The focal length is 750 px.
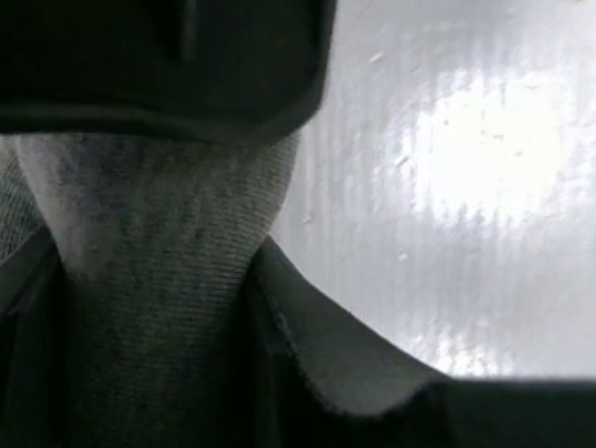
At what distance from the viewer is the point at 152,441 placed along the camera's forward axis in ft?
0.368

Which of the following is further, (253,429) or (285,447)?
(253,429)

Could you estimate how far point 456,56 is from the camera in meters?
0.151

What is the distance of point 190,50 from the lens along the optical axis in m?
0.083

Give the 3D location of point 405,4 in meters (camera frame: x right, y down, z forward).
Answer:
(0.021, -0.044, 0.148)

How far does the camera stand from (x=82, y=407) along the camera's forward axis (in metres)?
0.114

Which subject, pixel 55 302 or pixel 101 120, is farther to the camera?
pixel 55 302

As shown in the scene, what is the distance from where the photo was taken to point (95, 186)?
0.107m

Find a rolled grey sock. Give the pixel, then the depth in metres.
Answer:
(160, 350), 0.112 metres

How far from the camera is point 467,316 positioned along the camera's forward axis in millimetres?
166

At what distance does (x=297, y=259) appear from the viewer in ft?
0.528

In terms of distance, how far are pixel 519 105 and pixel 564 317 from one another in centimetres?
4.7

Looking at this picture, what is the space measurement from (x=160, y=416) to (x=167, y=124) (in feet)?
0.158

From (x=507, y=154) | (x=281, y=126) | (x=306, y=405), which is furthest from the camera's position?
(x=507, y=154)

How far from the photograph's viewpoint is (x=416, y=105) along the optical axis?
0.503ft

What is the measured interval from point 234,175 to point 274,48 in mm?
25

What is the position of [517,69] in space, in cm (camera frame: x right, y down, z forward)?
(4.3, -3.1, 15.3)

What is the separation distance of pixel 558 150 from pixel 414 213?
0.031m
